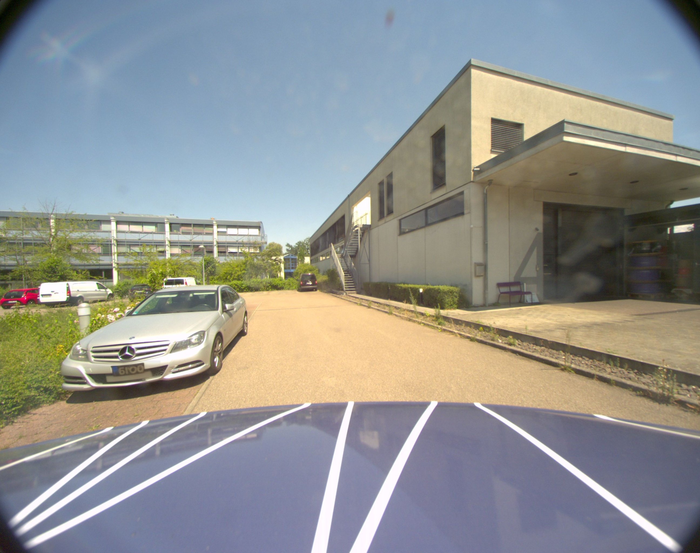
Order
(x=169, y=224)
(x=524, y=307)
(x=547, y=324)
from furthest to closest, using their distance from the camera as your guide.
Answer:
1. (x=169, y=224)
2. (x=524, y=307)
3. (x=547, y=324)

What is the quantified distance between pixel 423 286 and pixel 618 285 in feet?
29.3

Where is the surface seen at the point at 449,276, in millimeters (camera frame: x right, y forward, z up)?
(4154, 10413, 98)

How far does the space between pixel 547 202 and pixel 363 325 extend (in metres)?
9.19

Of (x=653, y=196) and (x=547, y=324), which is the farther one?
(x=653, y=196)

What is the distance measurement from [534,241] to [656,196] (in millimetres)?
6548

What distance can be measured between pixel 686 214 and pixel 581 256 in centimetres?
359

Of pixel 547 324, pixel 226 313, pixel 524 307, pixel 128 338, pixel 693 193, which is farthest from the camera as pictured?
pixel 693 193

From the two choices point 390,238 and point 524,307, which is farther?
point 390,238

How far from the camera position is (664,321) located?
692cm

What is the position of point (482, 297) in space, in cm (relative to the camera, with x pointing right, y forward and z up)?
(498, 933, -71)

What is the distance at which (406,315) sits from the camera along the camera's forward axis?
9275 mm

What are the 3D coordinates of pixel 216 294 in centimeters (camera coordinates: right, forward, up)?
(-295, 540, -35)

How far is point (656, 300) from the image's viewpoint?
10774 mm

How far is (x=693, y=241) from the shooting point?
9296mm

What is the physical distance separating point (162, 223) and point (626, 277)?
4616cm

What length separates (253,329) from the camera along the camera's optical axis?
8.15 meters

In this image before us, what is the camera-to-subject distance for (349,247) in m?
24.8

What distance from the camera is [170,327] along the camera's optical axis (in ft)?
13.3

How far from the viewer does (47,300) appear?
17761 mm

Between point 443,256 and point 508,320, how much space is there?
4073mm

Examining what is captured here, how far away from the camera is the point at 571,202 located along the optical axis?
1058cm

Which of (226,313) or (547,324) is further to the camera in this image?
(547,324)
